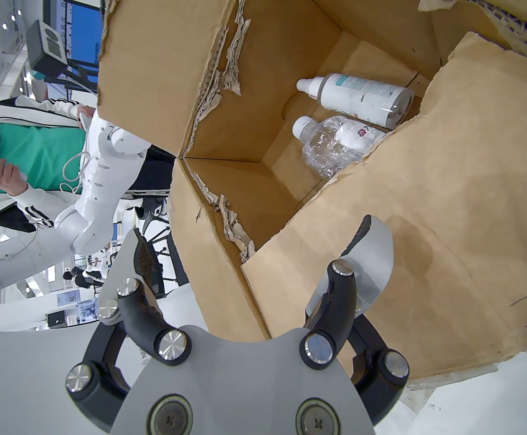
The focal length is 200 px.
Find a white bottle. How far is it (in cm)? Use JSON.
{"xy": [383, 104], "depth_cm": 18.6}
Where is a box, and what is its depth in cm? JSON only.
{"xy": [202, 79], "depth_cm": 21.5}
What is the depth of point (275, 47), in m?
0.218
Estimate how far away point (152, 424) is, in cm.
4.3
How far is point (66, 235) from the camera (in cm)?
44.1
